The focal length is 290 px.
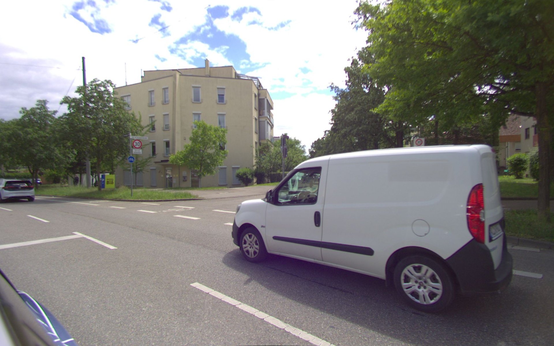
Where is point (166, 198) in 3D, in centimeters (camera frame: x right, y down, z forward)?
(-626, 152, 1690)

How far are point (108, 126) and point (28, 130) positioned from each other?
12.7 m

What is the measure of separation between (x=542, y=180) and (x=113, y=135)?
2384 cm

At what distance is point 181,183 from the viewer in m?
31.5

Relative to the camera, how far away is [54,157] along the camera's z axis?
2892 cm

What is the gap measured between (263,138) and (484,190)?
3549 cm

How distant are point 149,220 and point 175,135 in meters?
21.7

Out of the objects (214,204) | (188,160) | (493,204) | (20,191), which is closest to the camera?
(493,204)

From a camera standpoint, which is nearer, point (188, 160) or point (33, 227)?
point (33, 227)

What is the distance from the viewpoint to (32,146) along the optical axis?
29250 millimetres

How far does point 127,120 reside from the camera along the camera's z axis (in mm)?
23515

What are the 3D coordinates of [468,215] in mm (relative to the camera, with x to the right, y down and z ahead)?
(1893, 412, 2789)

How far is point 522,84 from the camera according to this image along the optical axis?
7.75 metres

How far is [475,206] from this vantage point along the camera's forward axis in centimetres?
278

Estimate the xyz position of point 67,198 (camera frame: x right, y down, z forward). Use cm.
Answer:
(-1539, 196, 2161)

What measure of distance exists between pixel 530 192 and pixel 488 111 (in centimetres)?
982

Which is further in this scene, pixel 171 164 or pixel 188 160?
pixel 171 164

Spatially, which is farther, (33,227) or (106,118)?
(106,118)

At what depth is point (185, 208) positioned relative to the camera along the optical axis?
13114mm

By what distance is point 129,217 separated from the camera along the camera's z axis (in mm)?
10949

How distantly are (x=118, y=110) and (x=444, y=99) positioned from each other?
22154mm

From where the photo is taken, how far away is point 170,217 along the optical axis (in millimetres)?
10535

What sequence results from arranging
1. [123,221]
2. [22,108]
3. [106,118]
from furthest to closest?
[22,108] > [106,118] > [123,221]
